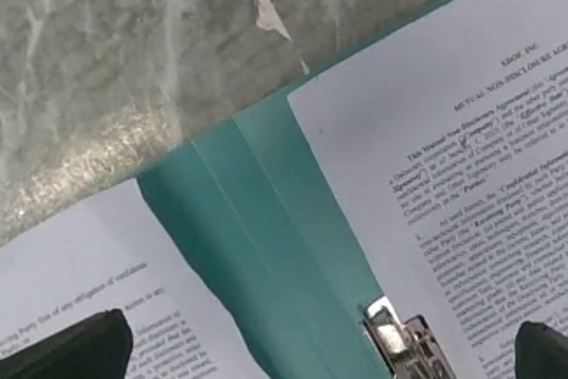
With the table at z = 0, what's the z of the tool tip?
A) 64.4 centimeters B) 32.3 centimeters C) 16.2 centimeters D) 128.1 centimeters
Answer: C) 16.2 centimeters
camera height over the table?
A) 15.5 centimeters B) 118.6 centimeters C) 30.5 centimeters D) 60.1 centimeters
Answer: C) 30.5 centimeters
